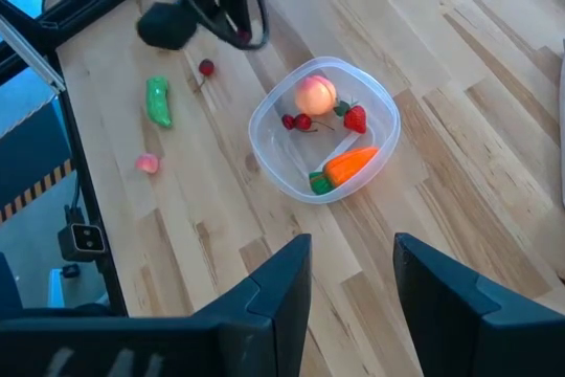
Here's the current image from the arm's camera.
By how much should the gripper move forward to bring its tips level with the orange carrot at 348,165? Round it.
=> 0.31 meters in the pointing direction.
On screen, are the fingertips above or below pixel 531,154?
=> In the image, the fingertips are below pixel 531,154.
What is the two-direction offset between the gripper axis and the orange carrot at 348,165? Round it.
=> It's 0.02 meters right and 0.06 meters down in the gripper's frame.
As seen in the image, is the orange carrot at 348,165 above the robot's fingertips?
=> Yes.
